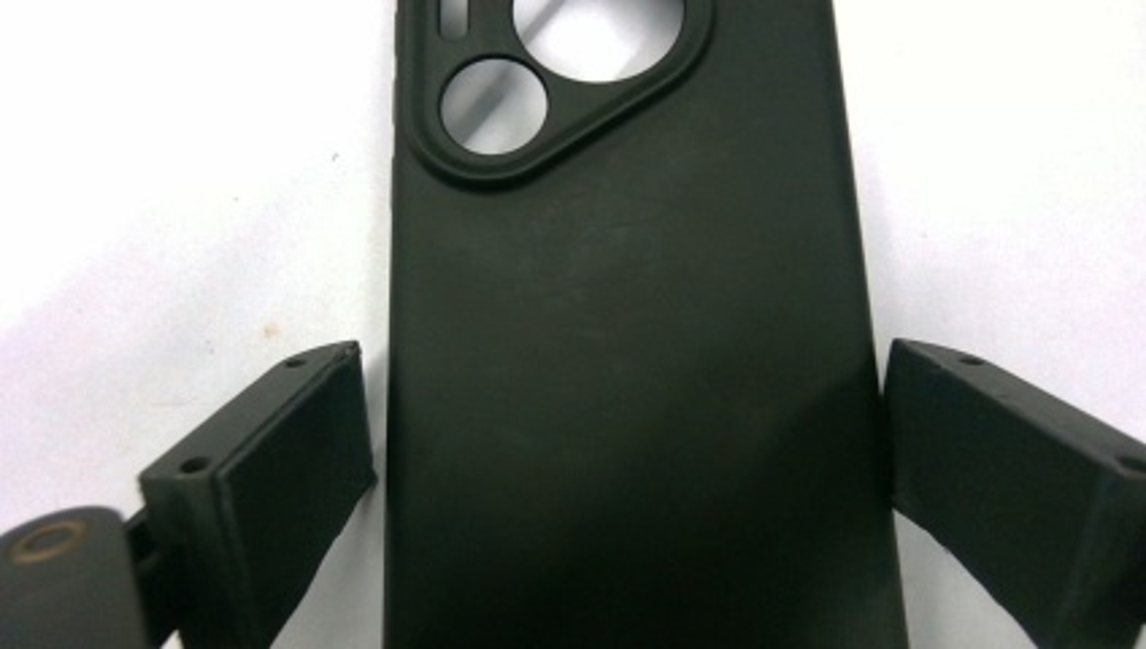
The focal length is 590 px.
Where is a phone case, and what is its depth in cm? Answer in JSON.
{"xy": [639, 458], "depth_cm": 8.4}
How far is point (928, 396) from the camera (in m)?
0.08
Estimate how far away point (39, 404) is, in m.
0.10
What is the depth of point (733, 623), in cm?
8.1
